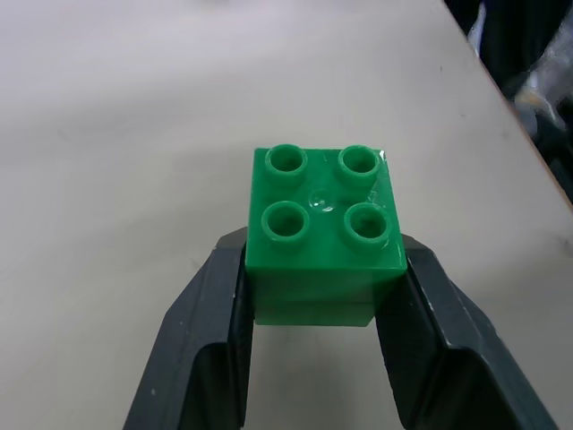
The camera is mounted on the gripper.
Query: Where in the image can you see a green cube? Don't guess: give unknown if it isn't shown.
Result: (321, 234)
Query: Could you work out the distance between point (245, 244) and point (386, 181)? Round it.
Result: 3 cm
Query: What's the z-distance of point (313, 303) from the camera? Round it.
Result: 8 cm
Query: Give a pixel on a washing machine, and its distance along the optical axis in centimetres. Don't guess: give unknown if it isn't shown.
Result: unknown
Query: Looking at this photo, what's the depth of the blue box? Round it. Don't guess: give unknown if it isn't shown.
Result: unknown
